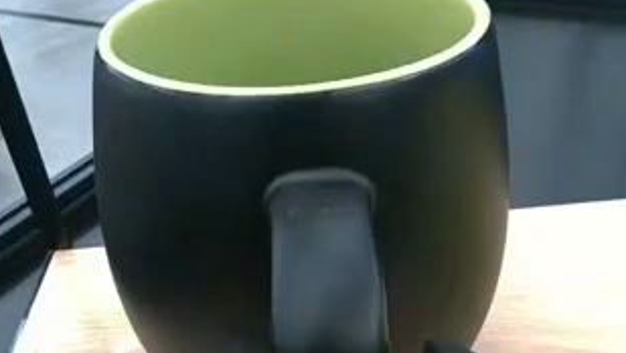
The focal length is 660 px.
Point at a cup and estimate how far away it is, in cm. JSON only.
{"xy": [304, 173], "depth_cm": 11.4}
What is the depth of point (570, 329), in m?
0.208
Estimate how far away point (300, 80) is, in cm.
18.6
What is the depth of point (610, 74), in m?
0.443
